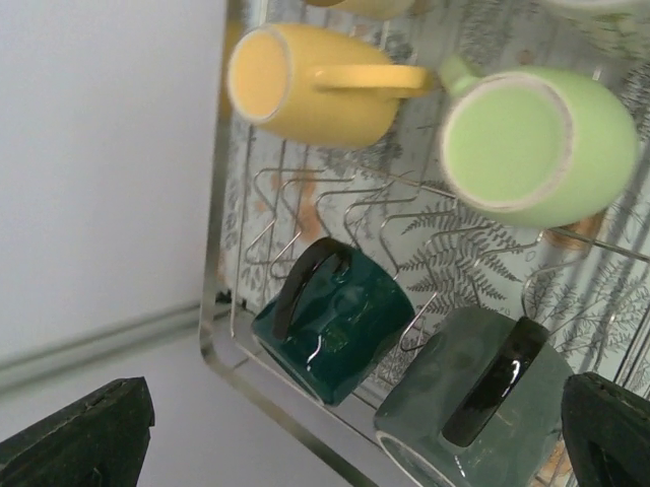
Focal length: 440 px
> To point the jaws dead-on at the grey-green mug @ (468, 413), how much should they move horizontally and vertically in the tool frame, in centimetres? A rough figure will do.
The sideways and vertical offset from the gripper's axis to the grey-green mug @ (468, 413) is 6 centimetres to the right and 9 centimetres down.
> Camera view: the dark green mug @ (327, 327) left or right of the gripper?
Left, I think.
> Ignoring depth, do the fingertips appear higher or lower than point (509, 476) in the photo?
In the photo, the fingertips appear higher than point (509, 476).
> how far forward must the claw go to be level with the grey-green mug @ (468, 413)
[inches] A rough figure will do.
About 3 inches, forward only.
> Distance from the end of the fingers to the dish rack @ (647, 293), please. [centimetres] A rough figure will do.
My estimate: 25 centimetres.
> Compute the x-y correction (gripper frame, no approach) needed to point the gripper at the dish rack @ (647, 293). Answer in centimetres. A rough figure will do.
The in-plane displacement from the gripper axis to the dish rack @ (647, 293) amounts to 18 centimetres to the right and 7 centimetres down.
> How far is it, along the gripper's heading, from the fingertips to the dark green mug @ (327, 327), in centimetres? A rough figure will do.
Looks like 16 centimetres.
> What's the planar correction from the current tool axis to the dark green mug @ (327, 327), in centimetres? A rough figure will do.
Move the gripper 2 centimetres to the left and 9 centimetres down.
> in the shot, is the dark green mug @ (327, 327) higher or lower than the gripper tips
The dark green mug @ (327, 327) is higher in the shot.
